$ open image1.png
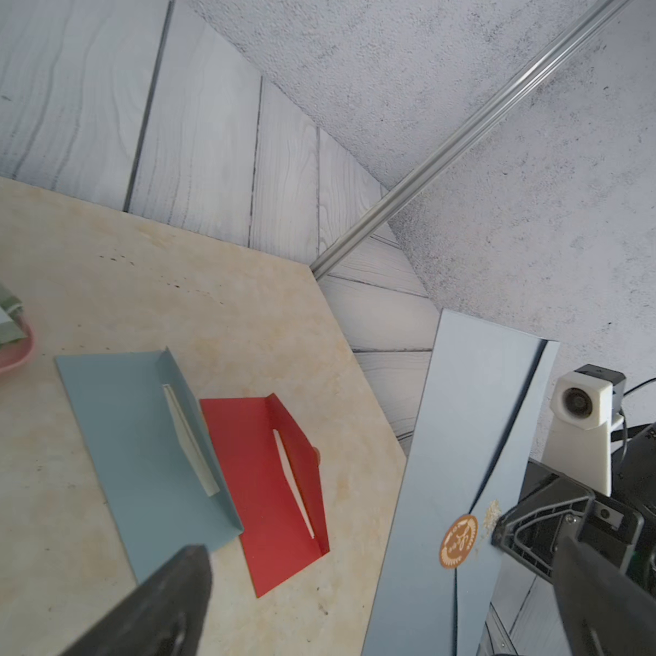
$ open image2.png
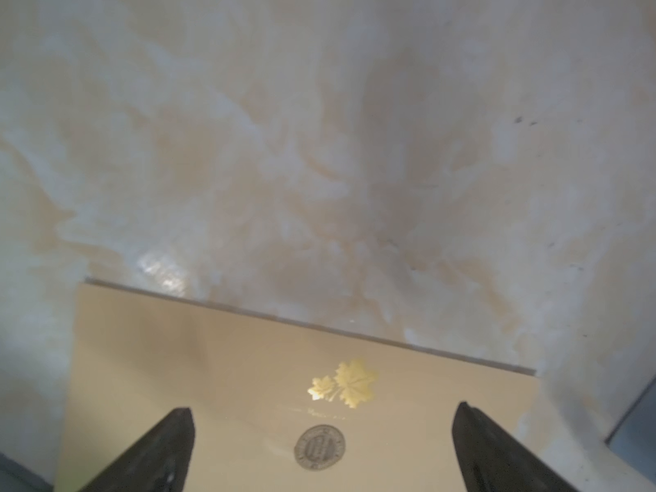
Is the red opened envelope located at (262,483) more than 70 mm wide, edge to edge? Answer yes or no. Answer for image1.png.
yes
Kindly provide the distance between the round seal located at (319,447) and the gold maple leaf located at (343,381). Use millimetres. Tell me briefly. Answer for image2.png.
Around 34 mm, point to point.
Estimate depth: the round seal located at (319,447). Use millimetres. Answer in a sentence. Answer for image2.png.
The depth is 136 mm.
